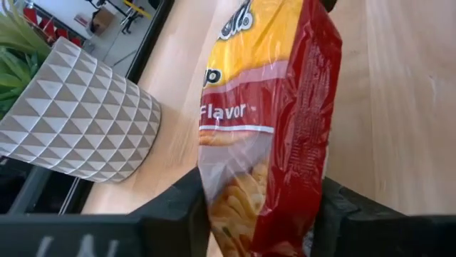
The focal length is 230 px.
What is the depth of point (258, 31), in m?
0.08
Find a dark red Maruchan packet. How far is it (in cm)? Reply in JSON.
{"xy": [274, 63], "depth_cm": 7.1}
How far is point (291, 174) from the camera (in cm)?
6.8
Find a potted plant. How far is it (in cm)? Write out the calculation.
Pixel: (80, 116)
Edge pixels: (18, 159), (89, 55)
Size in the image = sqrt((89 - 18)^2 + (159 - 55)^2) = 126 px
Physical size ≈ 11.9 cm
Depth = focal length * physical size / size in the image = 230 * 11.9 / 126 = 21.7 cm
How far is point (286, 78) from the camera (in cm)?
6.8
